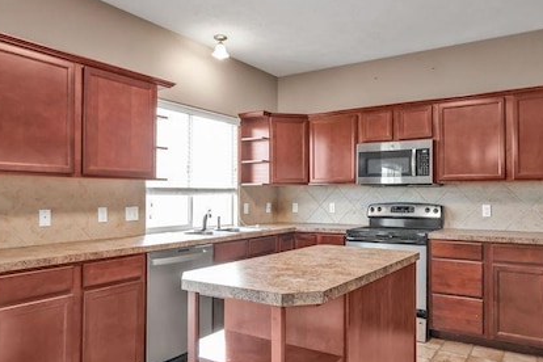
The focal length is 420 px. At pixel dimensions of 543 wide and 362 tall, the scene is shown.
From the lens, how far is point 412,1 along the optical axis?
319 centimetres

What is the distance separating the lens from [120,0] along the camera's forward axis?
3283mm

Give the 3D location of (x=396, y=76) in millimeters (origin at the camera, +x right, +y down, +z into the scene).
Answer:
(1360, -1126, 4458)

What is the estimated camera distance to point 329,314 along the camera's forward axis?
1.64 metres

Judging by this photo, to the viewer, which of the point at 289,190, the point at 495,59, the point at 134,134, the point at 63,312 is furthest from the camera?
the point at 289,190

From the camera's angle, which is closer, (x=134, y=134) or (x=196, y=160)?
(x=134, y=134)

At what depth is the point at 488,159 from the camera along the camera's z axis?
3583mm

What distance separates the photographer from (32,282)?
7.53 feet

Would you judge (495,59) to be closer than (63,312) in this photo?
No

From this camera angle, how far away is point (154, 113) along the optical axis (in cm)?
331

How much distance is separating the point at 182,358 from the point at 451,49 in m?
3.76

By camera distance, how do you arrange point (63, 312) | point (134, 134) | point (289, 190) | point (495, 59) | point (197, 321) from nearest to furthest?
point (197, 321), point (63, 312), point (134, 134), point (495, 59), point (289, 190)

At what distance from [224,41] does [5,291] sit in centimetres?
284

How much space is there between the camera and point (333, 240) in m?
4.12

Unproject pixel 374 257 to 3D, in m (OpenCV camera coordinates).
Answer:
(0.52, 0.39, 2.08)

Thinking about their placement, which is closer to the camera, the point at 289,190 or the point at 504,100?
the point at 504,100

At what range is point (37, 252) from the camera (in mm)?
2521

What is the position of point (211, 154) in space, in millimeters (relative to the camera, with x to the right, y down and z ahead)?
(-618, -282, 4462)

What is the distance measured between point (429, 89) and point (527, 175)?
4.40 feet

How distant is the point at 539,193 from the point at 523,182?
0.52 feet

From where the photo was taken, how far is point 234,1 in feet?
10.7

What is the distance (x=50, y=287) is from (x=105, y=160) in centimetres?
94

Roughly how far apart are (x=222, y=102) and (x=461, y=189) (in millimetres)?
2595
